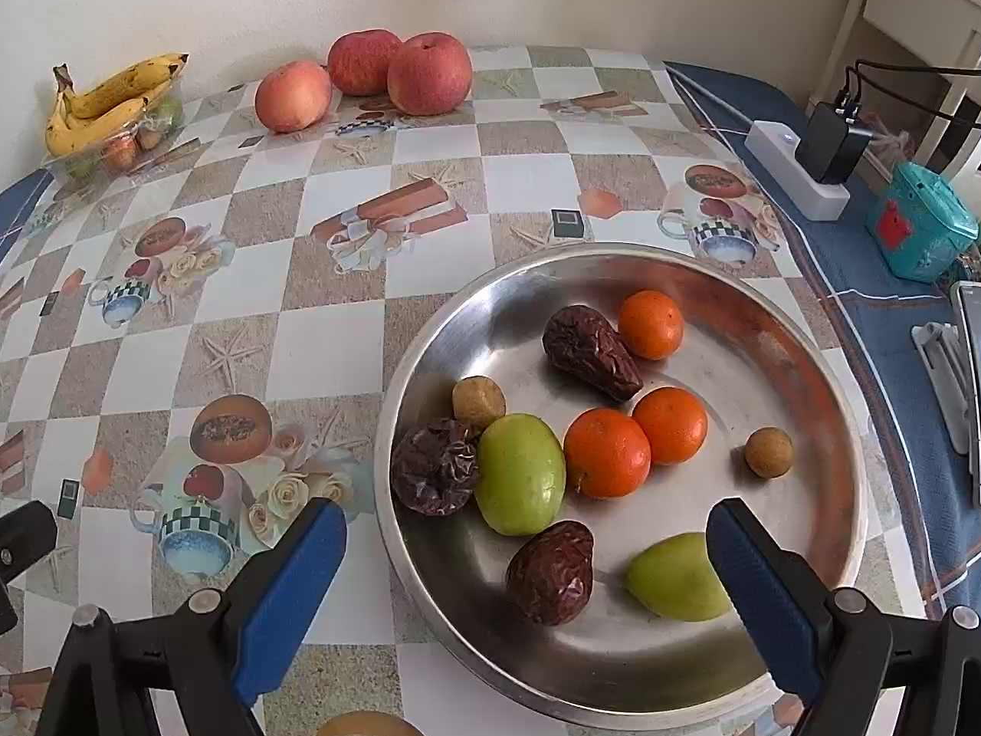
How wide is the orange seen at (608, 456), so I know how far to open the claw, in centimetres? 3.4
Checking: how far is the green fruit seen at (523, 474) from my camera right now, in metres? 0.175
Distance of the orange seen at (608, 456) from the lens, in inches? 7.1
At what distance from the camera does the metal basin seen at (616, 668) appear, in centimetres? 16.1
